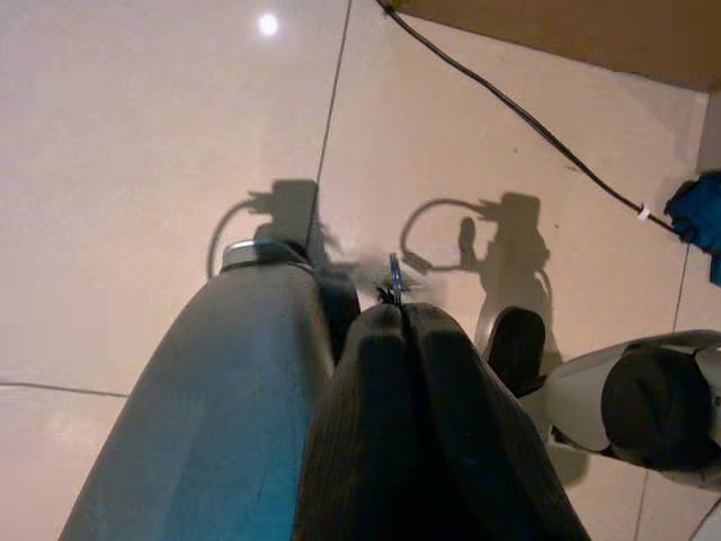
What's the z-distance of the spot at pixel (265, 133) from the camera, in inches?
22.3in.

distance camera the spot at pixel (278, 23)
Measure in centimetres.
56.1cm.

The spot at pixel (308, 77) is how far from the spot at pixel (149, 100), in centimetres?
19.3cm.

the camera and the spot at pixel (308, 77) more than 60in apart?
No.

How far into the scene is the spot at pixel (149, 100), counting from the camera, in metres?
0.544m.

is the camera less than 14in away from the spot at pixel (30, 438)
No.

